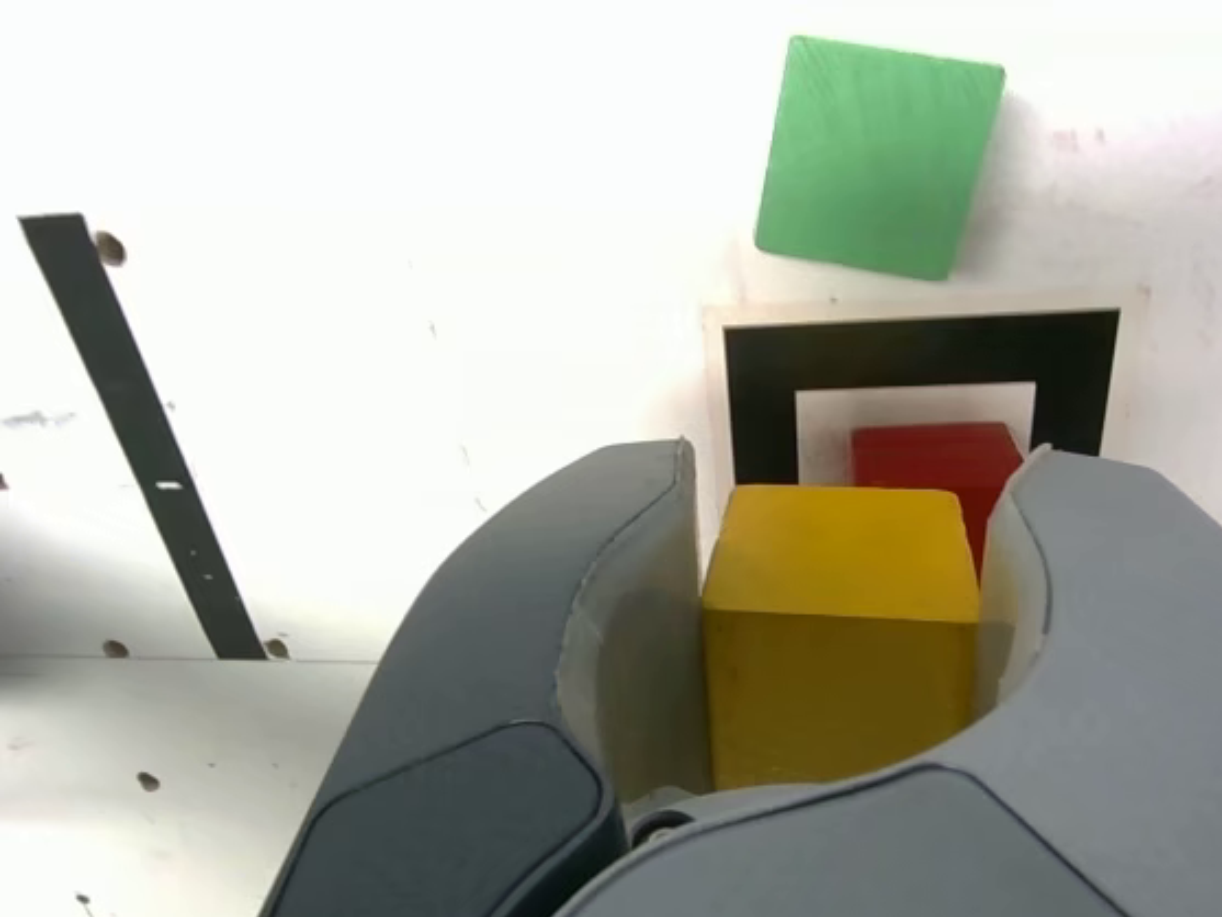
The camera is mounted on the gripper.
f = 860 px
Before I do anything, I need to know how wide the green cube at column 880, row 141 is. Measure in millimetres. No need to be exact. 40 mm
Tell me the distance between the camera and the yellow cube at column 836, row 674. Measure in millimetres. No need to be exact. 122 mm
